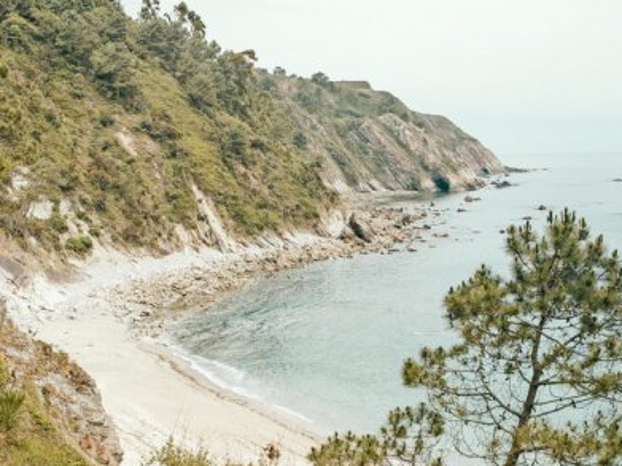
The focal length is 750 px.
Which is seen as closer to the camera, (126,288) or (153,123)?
(126,288)

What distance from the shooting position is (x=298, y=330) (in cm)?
4851

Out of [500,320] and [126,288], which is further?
[126,288]

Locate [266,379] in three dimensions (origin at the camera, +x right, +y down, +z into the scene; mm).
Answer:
(-2336, 7744, 38449)

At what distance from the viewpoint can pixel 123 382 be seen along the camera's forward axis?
33.2m

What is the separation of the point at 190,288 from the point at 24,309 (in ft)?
52.8

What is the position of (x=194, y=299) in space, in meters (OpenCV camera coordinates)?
(-8.50, 5.06, 54.50)

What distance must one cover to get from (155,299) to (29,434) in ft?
116

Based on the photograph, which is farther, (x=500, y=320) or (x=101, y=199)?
(x=101, y=199)

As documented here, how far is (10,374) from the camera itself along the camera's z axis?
1954 cm

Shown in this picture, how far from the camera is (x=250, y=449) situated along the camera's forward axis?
27.1 metres

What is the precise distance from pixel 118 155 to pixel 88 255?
16988 mm

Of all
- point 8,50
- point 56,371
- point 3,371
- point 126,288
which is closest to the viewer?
point 3,371

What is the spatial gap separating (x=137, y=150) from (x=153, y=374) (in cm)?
4233

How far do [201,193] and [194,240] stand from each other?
26.0 feet

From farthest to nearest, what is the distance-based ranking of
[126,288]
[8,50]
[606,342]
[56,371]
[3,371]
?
1. [8,50]
2. [126,288]
3. [56,371]
4. [3,371]
5. [606,342]

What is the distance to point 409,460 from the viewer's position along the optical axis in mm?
14936

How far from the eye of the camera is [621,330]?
15.0 meters

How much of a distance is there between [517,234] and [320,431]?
60.0 feet

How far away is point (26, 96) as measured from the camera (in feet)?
215

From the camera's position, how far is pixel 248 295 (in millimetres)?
57907

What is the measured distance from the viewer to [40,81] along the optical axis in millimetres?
73317

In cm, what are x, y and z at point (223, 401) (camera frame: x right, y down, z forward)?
(-399, 774, 3331)
